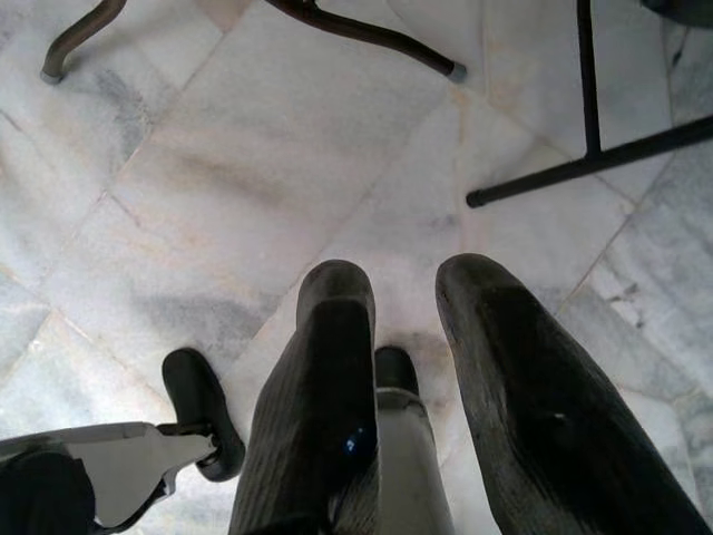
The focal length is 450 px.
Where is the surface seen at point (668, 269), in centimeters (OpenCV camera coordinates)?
(43.4, 0.8, 62.4)

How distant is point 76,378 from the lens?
0.664 metres

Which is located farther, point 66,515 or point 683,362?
point 683,362

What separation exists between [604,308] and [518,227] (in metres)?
0.163

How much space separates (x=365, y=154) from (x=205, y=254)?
276mm

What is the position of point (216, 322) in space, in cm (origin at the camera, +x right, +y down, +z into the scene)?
(-20.4, 8.6, 64.9)

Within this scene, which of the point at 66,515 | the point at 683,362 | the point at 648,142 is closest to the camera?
the point at 66,515

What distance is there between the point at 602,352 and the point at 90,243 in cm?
76.0

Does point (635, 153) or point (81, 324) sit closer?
point (635, 153)

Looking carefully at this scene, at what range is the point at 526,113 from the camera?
25.11 inches

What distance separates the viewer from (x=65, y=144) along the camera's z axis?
688mm

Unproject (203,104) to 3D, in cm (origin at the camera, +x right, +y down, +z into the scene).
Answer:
(-23.1, -23.8, 67.1)

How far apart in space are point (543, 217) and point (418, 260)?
0.607 feet

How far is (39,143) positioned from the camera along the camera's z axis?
2.271 ft

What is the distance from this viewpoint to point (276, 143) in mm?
659

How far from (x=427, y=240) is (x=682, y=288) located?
0.359 m

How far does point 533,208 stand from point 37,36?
802mm

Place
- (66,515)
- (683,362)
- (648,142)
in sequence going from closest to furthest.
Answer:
(66,515) < (648,142) < (683,362)

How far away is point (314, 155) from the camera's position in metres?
0.654

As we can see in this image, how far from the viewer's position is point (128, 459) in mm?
390

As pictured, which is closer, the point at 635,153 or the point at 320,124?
the point at 635,153

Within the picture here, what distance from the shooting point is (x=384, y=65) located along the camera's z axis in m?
0.653

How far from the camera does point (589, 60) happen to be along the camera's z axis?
0.475 m
